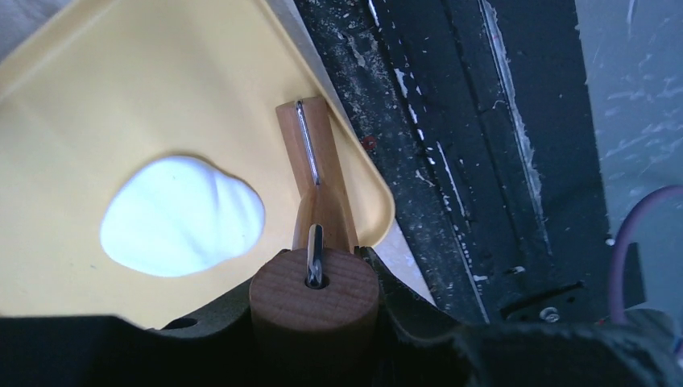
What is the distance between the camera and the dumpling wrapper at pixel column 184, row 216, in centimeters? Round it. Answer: 24 centimeters
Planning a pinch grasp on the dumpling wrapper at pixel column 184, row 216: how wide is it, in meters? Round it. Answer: 0.09 meters
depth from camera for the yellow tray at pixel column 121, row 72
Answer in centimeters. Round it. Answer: 21 centimeters
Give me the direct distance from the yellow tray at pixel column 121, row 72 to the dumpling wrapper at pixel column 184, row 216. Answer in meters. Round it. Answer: 0.10 meters
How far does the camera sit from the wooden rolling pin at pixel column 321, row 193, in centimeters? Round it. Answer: 19 centimeters
